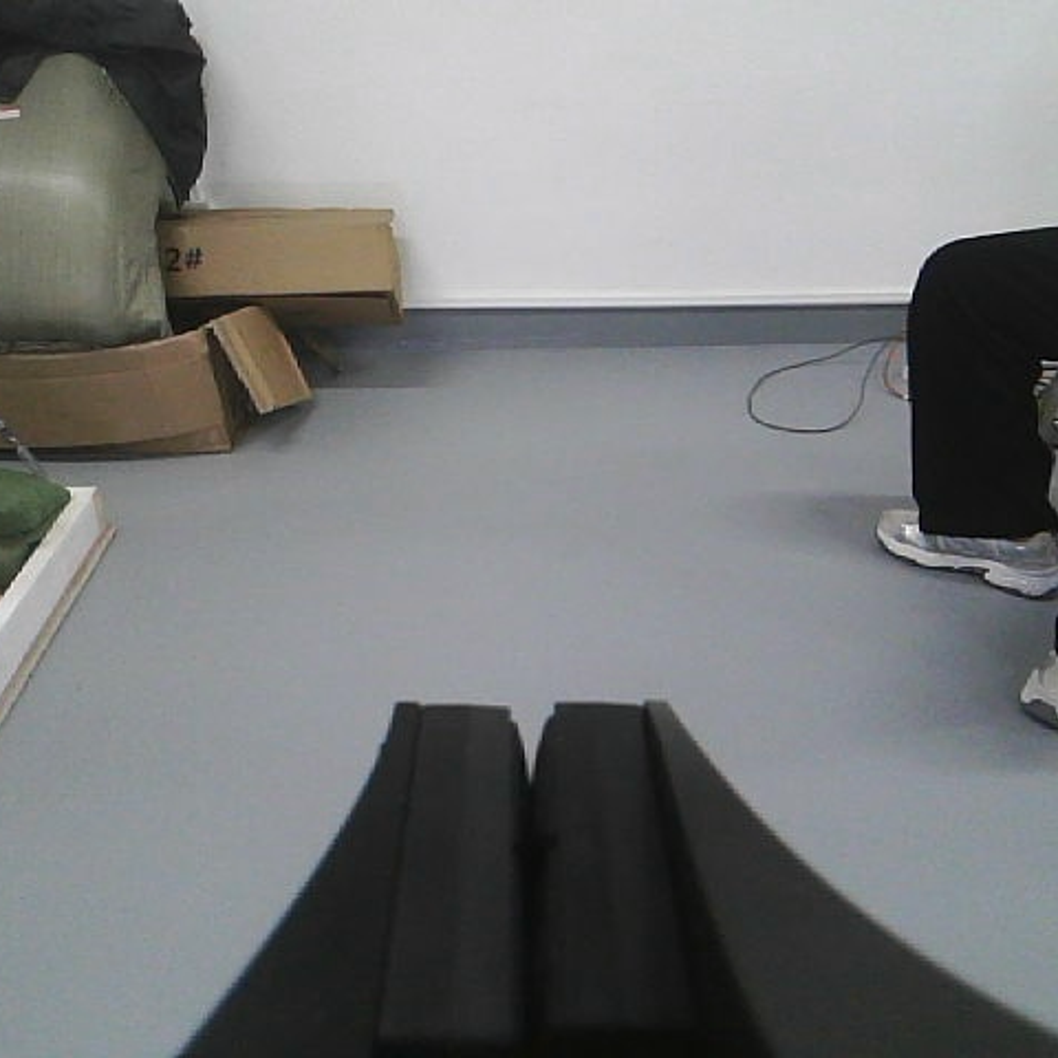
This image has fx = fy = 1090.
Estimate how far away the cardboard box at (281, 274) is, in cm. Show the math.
Physical size ≈ 25.2 cm
Edge pixels: (281, 210), (281, 322)
Size in pixels = 322 - 210 = 112 px
Depth = focal length · physical size / size in pixels = 1090 · 25.2 / 112 = 245.2 cm
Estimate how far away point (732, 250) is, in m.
2.563
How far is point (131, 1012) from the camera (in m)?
1.102
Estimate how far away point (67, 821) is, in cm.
133.2
